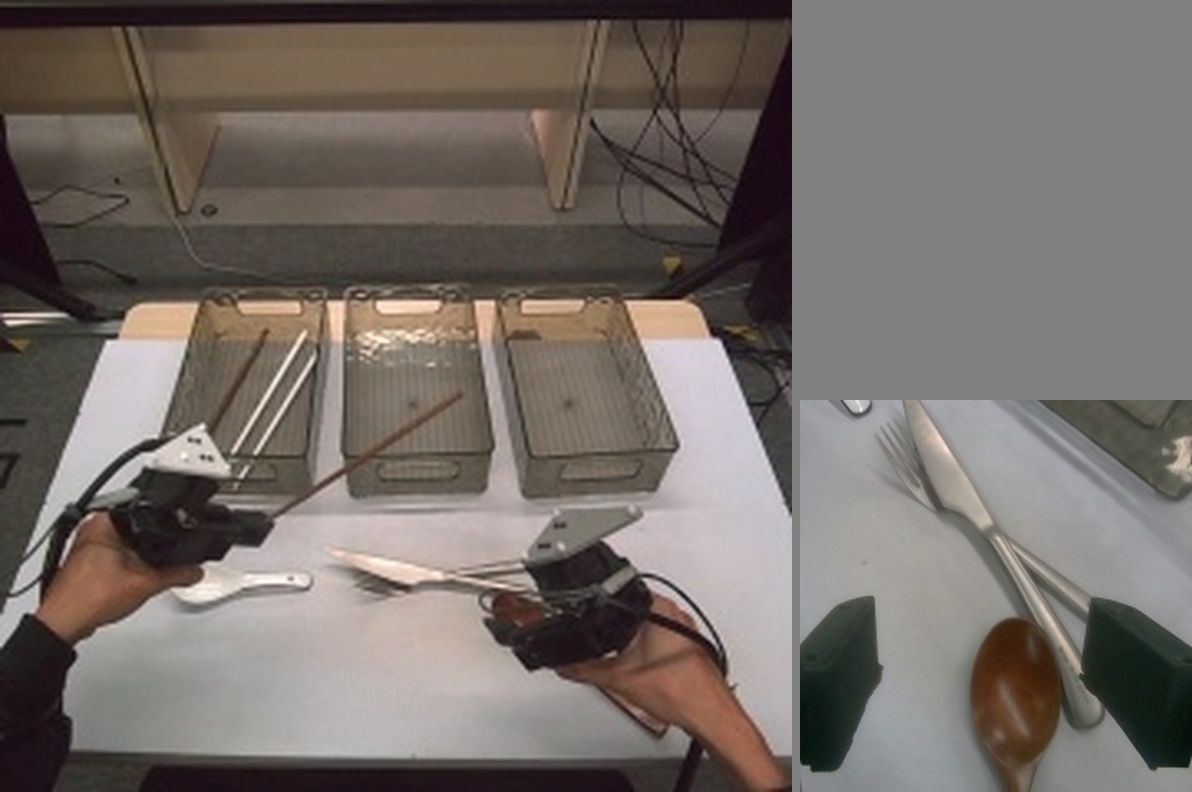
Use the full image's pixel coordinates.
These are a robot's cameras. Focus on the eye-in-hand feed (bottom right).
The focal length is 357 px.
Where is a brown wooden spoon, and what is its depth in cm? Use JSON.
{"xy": [1014, 690], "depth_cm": 16.0}
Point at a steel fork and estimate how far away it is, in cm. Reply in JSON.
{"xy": [900, 449], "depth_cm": 23.4}
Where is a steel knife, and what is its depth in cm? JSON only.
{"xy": [954, 484], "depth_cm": 20.6}
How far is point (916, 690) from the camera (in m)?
0.177
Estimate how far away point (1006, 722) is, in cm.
15.6
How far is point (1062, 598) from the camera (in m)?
0.192
